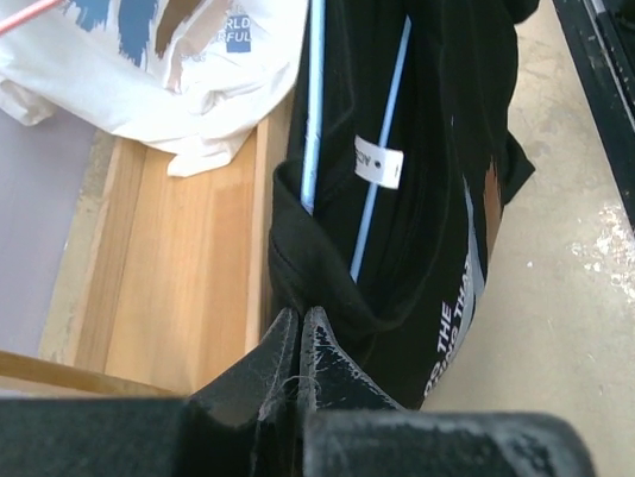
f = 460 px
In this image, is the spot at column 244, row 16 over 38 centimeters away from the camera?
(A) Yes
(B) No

(A)

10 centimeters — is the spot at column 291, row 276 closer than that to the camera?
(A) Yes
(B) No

(B)

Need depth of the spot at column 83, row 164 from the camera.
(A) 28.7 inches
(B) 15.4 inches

(A)

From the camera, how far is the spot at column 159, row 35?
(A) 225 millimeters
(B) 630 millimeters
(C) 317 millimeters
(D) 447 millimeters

(B)

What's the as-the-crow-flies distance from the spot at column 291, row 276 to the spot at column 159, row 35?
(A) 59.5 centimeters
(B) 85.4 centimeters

(A)

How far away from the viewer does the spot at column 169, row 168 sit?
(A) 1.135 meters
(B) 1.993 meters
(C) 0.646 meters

(C)

